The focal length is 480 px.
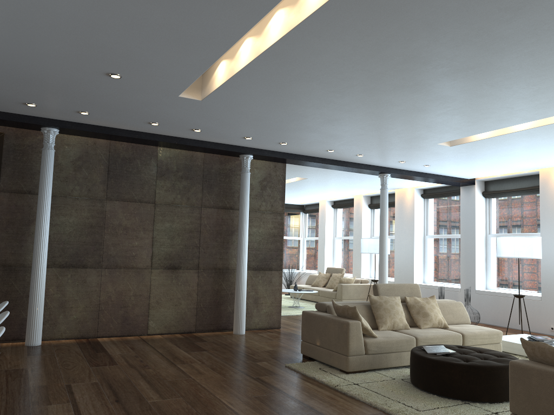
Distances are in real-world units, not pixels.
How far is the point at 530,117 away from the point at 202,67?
3.86 m

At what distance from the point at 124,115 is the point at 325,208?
32.2ft

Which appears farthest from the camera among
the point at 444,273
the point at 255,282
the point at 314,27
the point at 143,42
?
the point at 444,273

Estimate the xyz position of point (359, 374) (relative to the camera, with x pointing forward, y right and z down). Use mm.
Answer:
(5269, 906, 1833)

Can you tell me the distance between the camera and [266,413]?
155 inches

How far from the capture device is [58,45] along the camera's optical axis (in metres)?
4.05

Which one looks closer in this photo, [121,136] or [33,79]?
[33,79]

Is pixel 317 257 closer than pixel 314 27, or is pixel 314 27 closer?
pixel 314 27

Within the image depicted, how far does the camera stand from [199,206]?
25.4 ft

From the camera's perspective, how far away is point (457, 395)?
14.4 feet

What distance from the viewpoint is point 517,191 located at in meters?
9.56

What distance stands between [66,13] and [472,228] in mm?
9011

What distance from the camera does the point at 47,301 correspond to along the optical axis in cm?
663

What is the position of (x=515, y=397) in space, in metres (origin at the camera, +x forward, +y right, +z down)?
(3.47, 1.72, 1.38)

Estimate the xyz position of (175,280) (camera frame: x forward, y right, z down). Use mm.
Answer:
(7491, -1584, 1145)

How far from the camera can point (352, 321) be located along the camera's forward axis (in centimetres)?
532

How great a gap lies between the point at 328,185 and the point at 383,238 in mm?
3015

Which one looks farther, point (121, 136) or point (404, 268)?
point (404, 268)

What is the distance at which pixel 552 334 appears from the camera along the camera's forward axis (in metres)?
8.53

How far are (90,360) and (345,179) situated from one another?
6780mm

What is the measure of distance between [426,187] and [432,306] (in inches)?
220

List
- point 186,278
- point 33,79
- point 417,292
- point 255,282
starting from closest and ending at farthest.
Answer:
point 33,79
point 417,292
point 186,278
point 255,282

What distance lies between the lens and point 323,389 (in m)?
4.70
